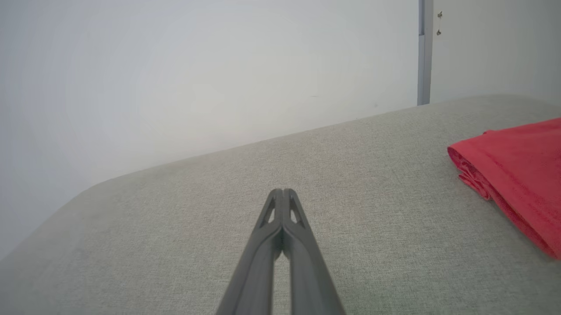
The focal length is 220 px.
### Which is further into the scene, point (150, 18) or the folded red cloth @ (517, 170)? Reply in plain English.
Point (150, 18), I'd say.

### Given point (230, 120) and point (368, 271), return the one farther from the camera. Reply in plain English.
Point (230, 120) is further away.

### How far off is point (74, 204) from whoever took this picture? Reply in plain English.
That's 534 mm.

